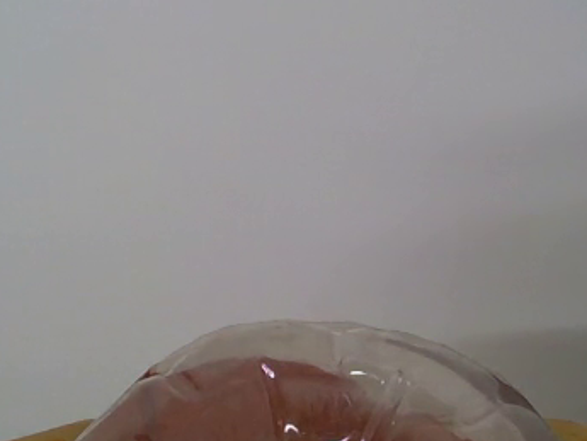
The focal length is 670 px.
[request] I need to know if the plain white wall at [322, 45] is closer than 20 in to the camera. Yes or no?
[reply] yes
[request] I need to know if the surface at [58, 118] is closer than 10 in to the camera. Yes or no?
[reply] no
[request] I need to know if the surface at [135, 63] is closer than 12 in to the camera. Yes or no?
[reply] no
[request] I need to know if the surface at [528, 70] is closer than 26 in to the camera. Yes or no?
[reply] yes
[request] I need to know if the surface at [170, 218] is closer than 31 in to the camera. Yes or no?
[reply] yes
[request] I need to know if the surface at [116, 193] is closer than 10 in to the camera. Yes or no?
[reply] no
